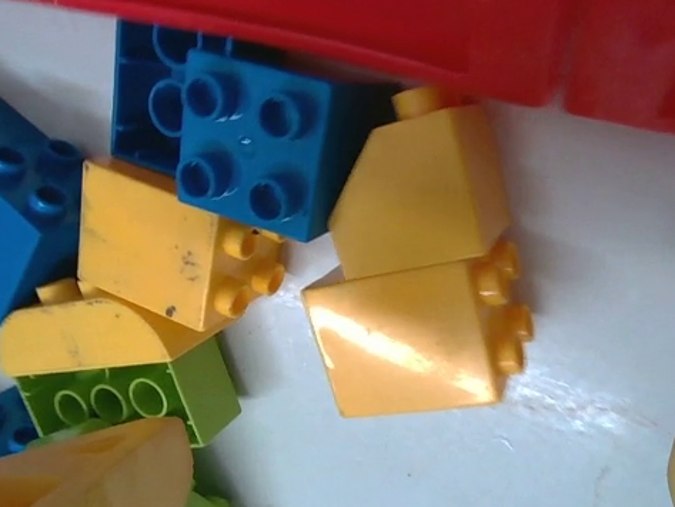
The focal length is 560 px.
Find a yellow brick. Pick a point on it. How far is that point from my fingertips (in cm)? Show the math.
Where the fingertips would meet: at (430, 447), depth ≈ 9.4 cm
Yellow brick: at (189, 264), depth ≈ 13.0 cm
Forward = object depth - fingertip depth = 13.0 - 9.4 = 3.6 cm
Right of the fingertips ≈ -5.6 cm
Down from the fingertips ≈ -2.9 cm
Total distance = sqrt(forward^2 + right^2 + down^2) = sqrt(3.6^2 + (-5.6)^2 + (-2.9)^2) = 7.3 cm
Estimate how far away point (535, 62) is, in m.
0.090
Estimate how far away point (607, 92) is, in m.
0.090
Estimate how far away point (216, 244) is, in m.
0.127
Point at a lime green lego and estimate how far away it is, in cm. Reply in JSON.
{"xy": [191, 389], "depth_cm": 15.5}
